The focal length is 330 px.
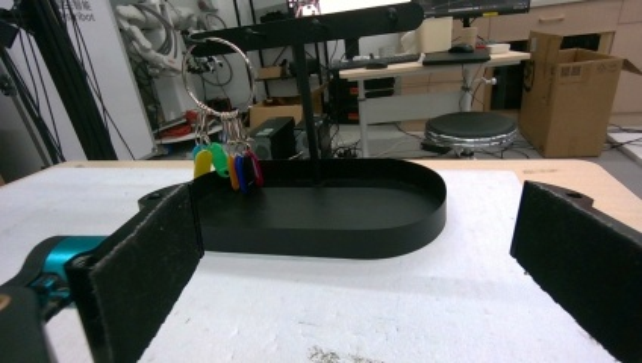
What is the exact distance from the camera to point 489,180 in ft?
1.252

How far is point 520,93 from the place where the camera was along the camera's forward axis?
2.284 metres

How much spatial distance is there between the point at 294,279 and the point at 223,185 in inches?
8.23

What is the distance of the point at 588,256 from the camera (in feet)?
0.227

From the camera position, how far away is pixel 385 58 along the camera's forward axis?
1649 mm

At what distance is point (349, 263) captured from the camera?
0.278 metres

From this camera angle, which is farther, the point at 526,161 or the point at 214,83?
the point at 214,83

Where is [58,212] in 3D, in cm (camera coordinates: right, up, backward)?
(-35.6, -4.3, -44.3)

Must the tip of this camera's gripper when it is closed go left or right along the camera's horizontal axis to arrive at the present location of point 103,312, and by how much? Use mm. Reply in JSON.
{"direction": "left", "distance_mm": 48}

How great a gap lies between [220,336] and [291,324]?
4.9 centimetres

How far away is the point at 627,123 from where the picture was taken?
217.3 centimetres

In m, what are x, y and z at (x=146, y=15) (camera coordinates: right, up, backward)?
(-1.337, 1.268, -2.503)

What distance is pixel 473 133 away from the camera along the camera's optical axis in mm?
1100

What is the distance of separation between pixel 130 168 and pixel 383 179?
0.444m

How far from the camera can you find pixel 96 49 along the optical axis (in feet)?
6.678

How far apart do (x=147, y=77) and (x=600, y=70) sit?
121.68 inches

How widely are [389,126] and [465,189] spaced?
2.564 m

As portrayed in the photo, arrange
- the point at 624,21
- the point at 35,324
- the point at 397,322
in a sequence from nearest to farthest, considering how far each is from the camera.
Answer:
1. the point at 35,324
2. the point at 397,322
3. the point at 624,21

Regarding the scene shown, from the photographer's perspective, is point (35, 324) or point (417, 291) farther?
point (417, 291)

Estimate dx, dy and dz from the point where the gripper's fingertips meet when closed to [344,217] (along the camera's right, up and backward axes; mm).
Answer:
(16, -31, -232)

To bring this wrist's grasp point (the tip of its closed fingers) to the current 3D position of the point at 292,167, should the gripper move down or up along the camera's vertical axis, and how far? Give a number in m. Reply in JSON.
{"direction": "up", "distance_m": 0.025}

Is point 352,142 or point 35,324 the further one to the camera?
point 352,142

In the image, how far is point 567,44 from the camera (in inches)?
82.51

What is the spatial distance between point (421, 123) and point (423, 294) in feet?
8.332

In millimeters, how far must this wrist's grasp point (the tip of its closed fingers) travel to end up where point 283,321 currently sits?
153

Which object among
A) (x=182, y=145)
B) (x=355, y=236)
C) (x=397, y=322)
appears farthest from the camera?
(x=182, y=145)

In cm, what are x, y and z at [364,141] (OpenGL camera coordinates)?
(25.4, 23.2, -192.4)
